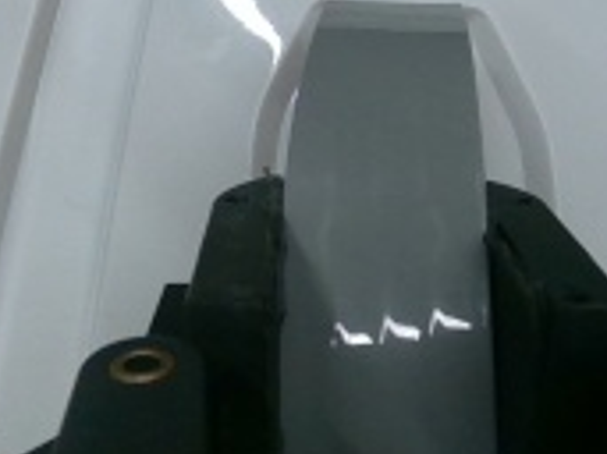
Prompt: Farther one, the surface at (392, 292) or the surface at (172, 434)?
Response: The surface at (392, 292), I'd say.

Prompt: Need depth of the surface at (470, 278) from the camera.
Response: Approximately 3.6 inches.

Prompt: Is the surface at (569, 409) in front of the surface at (601, 5), as seen from the camera? Write 1 for yes and 0 for no.
Response: 1

Prompt: Tell me how far into the scene the surface at (225, 104) sits, measured from the camera.
Response: Approximately 7.3 inches.

